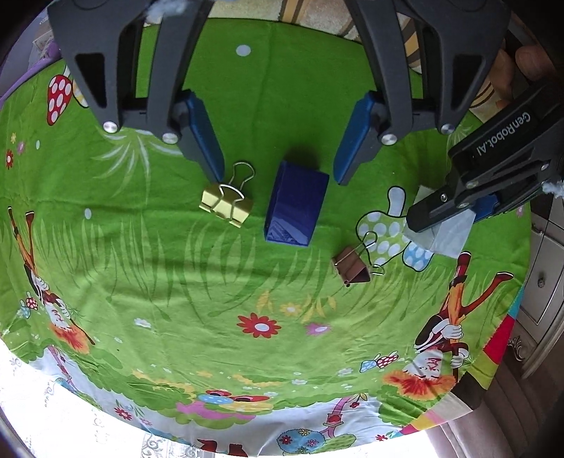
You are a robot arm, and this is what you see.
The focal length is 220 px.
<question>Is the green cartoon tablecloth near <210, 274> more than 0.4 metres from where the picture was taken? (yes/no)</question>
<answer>no</answer>
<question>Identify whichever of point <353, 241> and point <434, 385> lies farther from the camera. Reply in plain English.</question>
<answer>I think point <434, 385>.</answer>
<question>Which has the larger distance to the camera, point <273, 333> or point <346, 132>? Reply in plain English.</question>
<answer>Point <273, 333> is the more distant one.</answer>
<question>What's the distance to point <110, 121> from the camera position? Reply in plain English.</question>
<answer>Point <110, 121> sits about 0.057 metres away.</answer>
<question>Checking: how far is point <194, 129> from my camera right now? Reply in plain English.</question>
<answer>0.073 metres or so.</answer>
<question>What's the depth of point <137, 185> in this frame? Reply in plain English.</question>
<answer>I'd estimate 0.133 metres.</answer>
